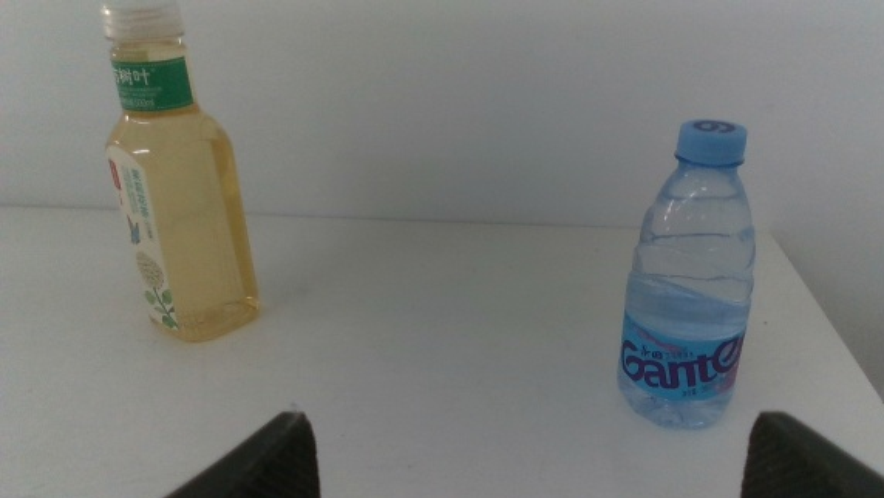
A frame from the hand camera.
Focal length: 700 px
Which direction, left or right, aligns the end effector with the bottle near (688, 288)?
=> right
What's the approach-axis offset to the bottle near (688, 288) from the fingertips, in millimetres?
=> 229
